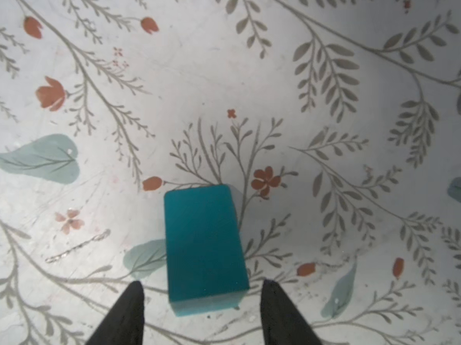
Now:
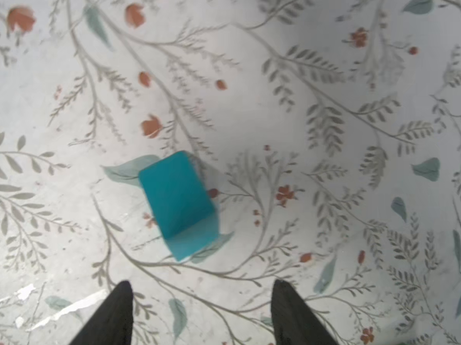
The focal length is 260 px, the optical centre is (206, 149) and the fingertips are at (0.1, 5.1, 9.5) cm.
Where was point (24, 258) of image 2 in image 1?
out of view
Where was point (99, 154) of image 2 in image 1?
out of view
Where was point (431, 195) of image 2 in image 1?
out of view
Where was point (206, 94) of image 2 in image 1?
[127, 42]
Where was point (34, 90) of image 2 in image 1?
out of view
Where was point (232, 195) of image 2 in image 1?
[182, 185]
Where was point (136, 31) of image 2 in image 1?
out of view
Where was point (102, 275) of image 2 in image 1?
[11, 294]
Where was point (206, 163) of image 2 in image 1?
[139, 141]
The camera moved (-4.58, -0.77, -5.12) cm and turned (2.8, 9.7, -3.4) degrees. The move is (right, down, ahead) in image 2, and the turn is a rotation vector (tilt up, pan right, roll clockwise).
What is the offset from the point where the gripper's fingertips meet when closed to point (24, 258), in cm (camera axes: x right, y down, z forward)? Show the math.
Match in image 1: out of view, so can't triangulate
Depth ~ 13.0 cm
Right of the camera ~ -9.1 cm
Down from the camera ~ 5.1 cm
From the fingertips = (right, down, depth) - fingertips = (-9.1, 5.1, 13.0) - (0.1, 5.1, 9.5) = (-9.2, 0.0, 3.5) cm
Would the fingertips close on that exact spot? no
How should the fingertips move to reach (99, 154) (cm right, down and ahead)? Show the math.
Match in image 1: out of view, so can't triangulate
Depth ~ 13.6 cm
Right of the camera = (x - centre x) * depth / focal length = (99 - 206) * 13.6 / 260 = -5.6 cm
Down from the camera = (y - centre y) * depth / focal length = (154 - 149) * 13.6 / 260 = 0.3 cm
From the fingertips = (right, down, depth) - fingertips = (-5.6, 0.3, 13.6) - (0.1, 5.1, 9.5) = (-5.7, -4.8, 4.1) cm
Would the fingertips close on that exact spot? no
